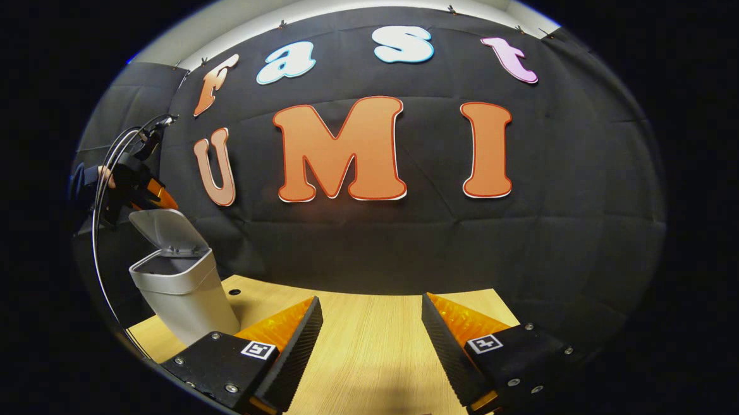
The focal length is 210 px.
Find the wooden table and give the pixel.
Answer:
(368, 369)

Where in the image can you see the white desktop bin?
(179, 294)

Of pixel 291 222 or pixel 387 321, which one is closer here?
pixel 387 321

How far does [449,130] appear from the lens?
1.504 ft

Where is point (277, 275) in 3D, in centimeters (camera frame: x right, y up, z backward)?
(-34.8, -29.0, -66.5)

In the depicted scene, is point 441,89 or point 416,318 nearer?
point 441,89

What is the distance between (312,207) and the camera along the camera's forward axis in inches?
22.18

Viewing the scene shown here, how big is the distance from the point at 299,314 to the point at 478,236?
547 millimetres

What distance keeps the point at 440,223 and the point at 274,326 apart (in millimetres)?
503

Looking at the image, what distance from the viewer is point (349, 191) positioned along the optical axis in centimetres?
53.1

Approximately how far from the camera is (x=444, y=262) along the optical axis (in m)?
0.56

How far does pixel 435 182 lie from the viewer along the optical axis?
497 millimetres

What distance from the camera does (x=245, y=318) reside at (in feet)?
1.44

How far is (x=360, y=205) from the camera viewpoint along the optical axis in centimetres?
54.1

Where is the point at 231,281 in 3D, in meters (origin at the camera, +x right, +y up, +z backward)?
(-0.589, -0.358, -0.657)

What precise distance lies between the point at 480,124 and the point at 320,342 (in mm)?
771

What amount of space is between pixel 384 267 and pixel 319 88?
64.8 centimetres

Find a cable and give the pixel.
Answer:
[97,223]

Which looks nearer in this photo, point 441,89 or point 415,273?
point 441,89

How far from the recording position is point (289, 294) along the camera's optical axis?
0.62m
